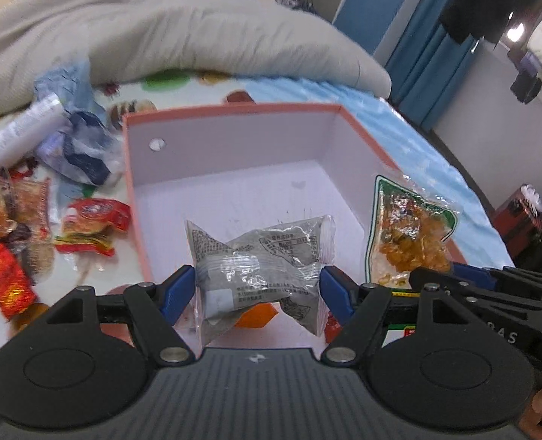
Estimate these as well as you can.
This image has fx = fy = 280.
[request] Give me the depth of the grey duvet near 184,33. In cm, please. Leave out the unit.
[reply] 46.1
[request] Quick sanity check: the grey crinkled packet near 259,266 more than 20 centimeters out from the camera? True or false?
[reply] false
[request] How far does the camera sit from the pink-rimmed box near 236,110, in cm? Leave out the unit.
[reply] 32.2
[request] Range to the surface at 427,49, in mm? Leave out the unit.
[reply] 1569
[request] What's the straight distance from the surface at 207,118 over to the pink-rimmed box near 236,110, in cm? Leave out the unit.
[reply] 3.7
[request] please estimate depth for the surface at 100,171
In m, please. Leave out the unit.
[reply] 0.312
